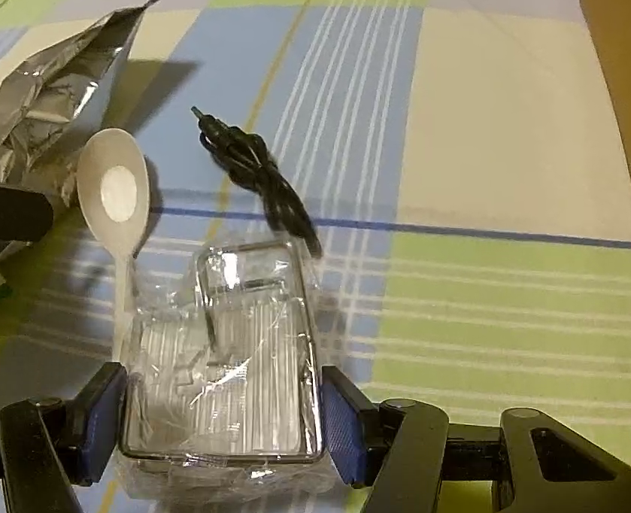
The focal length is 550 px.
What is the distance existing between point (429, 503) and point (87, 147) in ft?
0.720

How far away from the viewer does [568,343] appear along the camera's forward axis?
7.35 inches

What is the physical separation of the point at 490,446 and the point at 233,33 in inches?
11.74

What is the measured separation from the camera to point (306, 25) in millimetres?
320

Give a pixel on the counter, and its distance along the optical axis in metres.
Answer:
(484,114), 0.259 metres

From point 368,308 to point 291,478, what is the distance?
0.082 meters

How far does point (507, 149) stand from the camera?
24.5 centimetres

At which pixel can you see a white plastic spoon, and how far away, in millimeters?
[116,189], 232 millimeters

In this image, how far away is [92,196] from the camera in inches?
9.12

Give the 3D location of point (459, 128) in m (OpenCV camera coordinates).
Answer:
(0.069, -0.059, 0.255)

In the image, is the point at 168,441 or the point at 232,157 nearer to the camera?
the point at 168,441

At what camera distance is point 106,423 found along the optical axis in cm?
11.0

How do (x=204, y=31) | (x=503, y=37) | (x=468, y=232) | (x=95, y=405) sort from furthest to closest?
(x=204, y=31), (x=503, y=37), (x=468, y=232), (x=95, y=405)

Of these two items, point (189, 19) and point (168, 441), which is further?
point (189, 19)

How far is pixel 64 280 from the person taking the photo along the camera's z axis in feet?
0.732

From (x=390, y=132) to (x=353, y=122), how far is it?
0.063 feet

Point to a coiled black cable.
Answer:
(260, 186)

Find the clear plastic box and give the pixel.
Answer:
(222, 385)

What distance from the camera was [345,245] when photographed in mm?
221

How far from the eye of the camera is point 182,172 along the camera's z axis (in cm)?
25.5

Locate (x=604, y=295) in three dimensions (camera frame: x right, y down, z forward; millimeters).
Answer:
(112, 15, 196)
